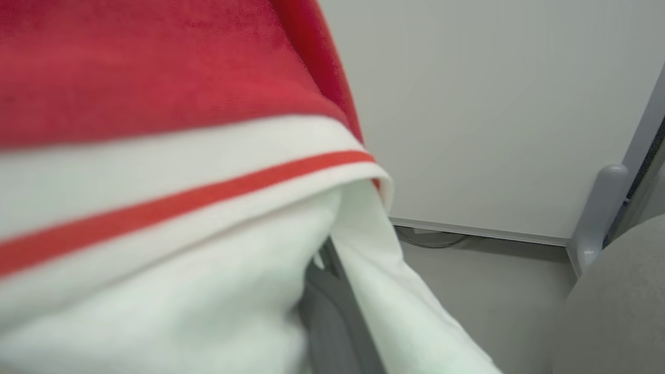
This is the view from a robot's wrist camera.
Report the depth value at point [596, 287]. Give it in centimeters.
I'd say 39.8 cm.
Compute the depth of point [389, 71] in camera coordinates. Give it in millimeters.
Depth: 596 mm.
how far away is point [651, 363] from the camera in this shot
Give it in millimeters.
Around 282 mm.
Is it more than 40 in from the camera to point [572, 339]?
nope
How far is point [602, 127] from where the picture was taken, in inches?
Roughly 22.5 in.
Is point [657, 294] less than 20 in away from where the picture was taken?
yep
